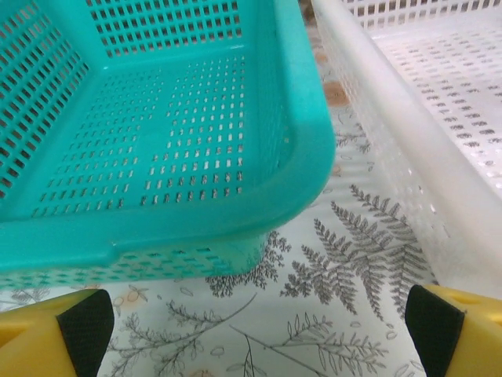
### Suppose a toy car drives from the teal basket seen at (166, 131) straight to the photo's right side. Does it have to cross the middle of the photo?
Yes.

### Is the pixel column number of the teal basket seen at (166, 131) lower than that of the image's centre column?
Yes.

